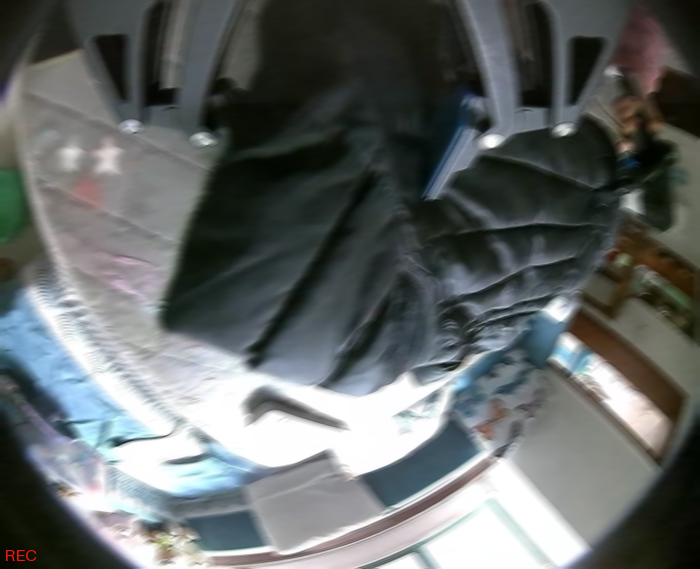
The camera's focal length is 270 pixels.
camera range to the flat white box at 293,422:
24.8 centimeters
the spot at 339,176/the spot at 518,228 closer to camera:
the spot at 339,176
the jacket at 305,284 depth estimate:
9.4 centimeters
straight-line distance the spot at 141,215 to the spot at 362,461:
117.9 centimeters
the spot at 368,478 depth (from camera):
107.9 centimeters
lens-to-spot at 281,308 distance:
9.2 centimeters
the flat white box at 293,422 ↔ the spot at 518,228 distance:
27.7 centimeters
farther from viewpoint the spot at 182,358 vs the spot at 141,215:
the spot at 182,358
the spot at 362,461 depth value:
91.1 centimeters
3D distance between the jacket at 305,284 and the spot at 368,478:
148.9 centimeters
